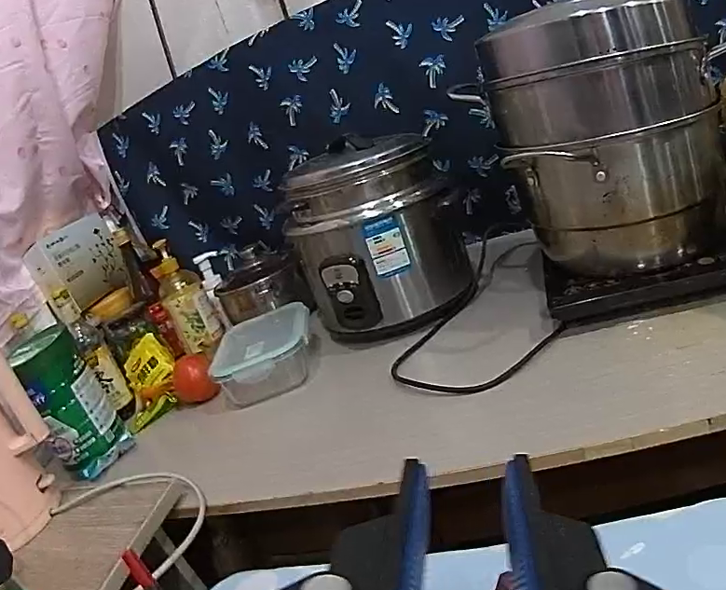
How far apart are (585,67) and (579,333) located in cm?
30.5

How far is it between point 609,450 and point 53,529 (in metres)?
0.65

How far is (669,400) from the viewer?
1.532ft

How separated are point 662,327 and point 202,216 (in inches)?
36.57

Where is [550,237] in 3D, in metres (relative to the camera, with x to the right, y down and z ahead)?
(0.229, -0.073, 0.684)

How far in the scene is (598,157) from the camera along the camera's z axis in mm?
563

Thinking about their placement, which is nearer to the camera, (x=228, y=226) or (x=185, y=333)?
(x=185, y=333)

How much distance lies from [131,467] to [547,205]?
65.7 centimetres

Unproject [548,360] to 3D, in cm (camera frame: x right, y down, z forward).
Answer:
(20.4, 7.2, 61.3)

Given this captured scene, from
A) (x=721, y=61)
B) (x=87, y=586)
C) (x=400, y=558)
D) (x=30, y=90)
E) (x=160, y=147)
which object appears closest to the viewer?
(x=400, y=558)

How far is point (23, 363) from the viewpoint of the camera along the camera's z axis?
70.1cm

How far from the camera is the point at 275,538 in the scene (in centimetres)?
65.6

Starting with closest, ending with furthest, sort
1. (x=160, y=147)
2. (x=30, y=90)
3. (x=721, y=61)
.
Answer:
(x=721, y=61) → (x=30, y=90) → (x=160, y=147)

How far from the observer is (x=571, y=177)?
0.59m

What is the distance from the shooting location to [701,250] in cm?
60.2

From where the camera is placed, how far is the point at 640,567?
1.144 ft

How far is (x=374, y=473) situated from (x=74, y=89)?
98.8 centimetres

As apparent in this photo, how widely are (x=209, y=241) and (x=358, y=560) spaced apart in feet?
3.89

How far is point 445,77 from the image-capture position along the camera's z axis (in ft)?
3.04

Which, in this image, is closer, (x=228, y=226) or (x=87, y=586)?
(x=87, y=586)

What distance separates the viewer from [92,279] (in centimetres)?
107.4

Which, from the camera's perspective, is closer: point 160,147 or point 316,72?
point 316,72

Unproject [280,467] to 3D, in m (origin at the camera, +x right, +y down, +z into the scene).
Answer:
(-0.095, 0.188, 0.618)
